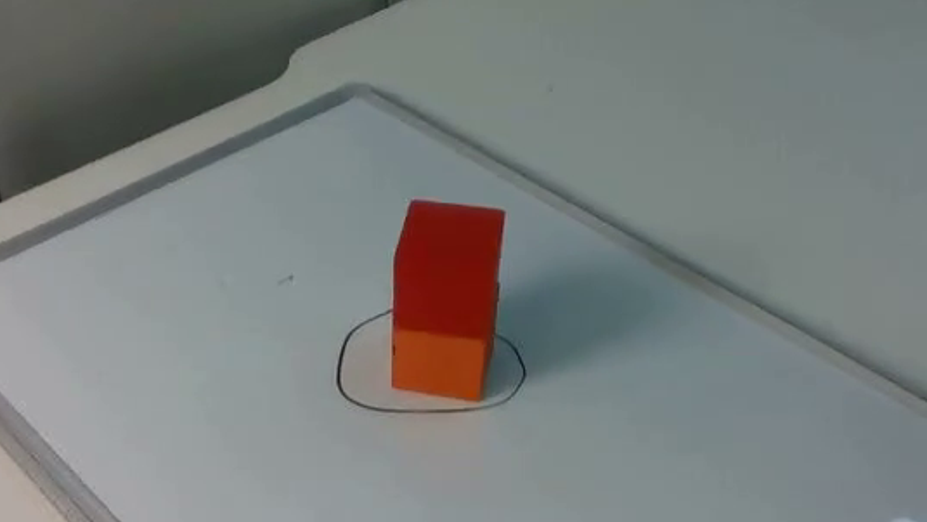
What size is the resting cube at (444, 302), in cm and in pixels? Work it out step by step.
Actual span ≈ 10.5 cm
Endpoints: (438, 394), (451, 205)
Span in the image = sqrt((451 - 438)^2 + (394 - 205)^2) = 189 px
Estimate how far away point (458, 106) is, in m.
0.822
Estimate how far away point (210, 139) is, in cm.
78.6
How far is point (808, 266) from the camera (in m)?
0.679
